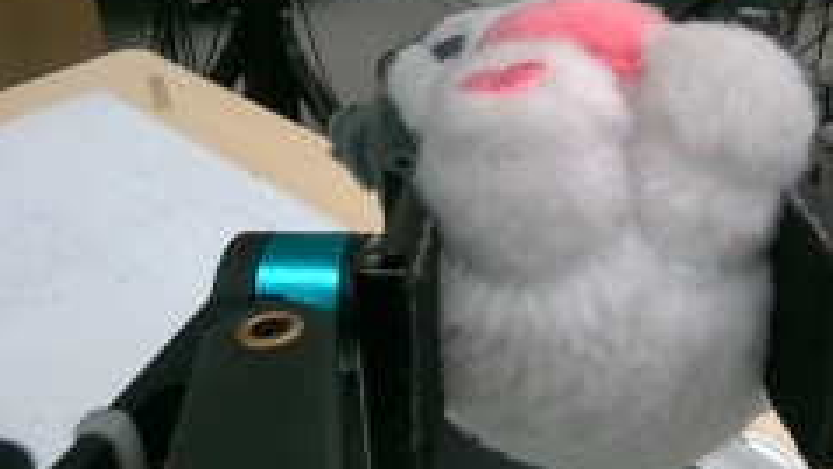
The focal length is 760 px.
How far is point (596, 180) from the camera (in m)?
0.088
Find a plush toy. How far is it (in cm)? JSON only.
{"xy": [596, 225], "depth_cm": 8.7}
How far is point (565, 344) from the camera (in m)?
0.088
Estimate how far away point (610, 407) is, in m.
0.090
